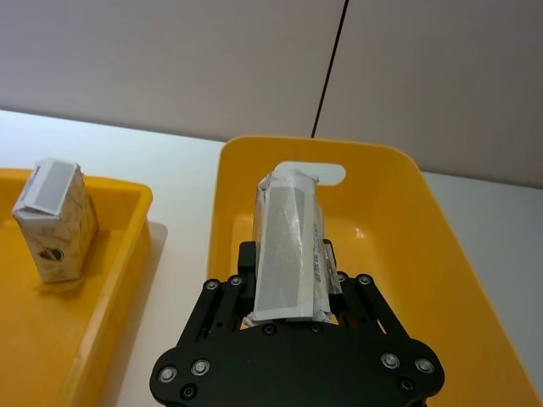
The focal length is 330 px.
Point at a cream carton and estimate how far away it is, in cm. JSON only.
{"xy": [53, 209], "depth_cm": 25.7}
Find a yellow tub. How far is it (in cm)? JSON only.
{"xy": [389, 232], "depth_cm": 38.0}
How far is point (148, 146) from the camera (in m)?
0.479
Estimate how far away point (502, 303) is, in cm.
40.5
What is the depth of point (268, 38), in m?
0.406
